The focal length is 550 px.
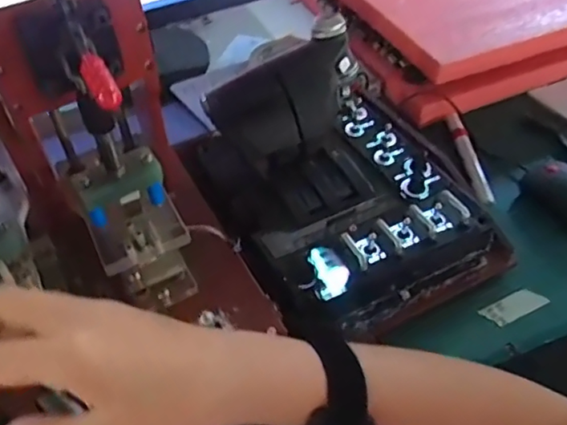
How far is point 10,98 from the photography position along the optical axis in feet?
1.136

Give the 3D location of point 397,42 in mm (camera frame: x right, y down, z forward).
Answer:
(129, -195, 640)

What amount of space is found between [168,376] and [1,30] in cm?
23.0

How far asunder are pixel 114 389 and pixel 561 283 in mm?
425

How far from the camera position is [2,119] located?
360 mm

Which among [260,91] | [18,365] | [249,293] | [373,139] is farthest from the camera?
[373,139]

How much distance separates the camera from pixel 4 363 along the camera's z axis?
23.5 cm

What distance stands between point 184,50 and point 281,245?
1.287 feet

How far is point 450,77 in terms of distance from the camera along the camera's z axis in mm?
595

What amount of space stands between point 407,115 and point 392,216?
20.9cm

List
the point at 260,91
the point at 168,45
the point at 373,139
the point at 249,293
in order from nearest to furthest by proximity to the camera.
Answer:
the point at 249,293 → the point at 260,91 → the point at 373,139 → the point at 168,45

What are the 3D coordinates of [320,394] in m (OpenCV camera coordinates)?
(0.017, 0.089, 0.273)

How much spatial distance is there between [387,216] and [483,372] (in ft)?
0.543

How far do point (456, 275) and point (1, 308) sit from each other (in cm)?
36.6

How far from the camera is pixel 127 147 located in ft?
1.517

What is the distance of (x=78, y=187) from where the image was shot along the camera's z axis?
379 mm

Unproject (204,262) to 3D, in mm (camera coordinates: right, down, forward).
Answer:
(-63, 40, 430)

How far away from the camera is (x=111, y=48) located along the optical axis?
1.129ft

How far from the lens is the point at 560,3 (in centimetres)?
65.7

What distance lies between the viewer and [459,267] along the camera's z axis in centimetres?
48.2

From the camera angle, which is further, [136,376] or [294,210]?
[294,210]

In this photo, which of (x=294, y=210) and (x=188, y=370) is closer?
(x=188, y=370)

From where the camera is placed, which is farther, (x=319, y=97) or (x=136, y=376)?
(x=319, y=97)
